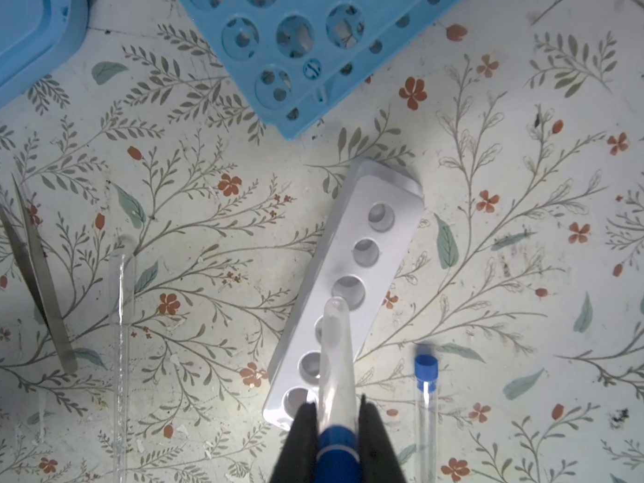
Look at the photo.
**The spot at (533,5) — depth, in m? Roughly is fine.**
0.18

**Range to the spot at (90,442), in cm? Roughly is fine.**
25

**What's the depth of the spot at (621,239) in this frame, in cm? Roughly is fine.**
19

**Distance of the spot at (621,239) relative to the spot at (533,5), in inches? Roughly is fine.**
6

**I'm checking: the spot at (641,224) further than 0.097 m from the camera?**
yes

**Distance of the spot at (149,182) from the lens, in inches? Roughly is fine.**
8

